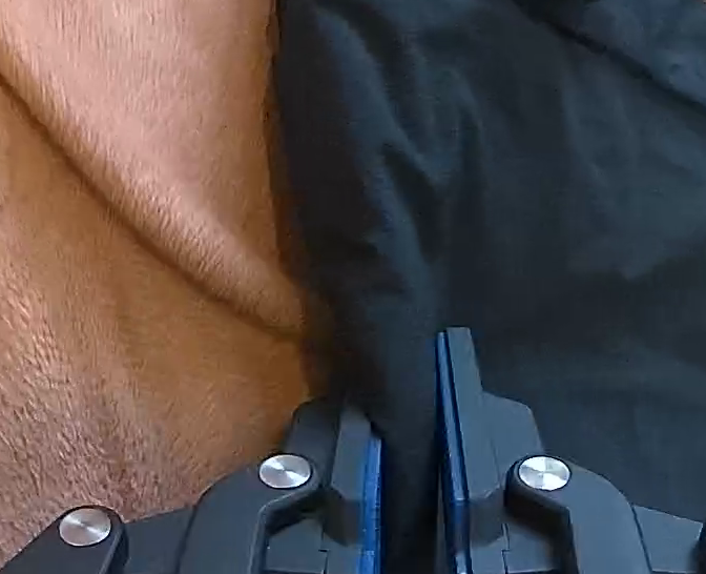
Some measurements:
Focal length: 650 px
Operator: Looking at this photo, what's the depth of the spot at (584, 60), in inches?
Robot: 6.5 inches
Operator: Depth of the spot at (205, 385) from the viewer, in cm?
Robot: 12.8 centimetres
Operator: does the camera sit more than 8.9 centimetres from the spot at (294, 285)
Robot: yes
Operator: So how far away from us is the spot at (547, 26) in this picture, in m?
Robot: 0.160 metres
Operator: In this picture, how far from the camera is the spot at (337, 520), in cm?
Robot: 8.0 centimetres
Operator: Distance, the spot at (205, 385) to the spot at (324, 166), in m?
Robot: 0.050 metres
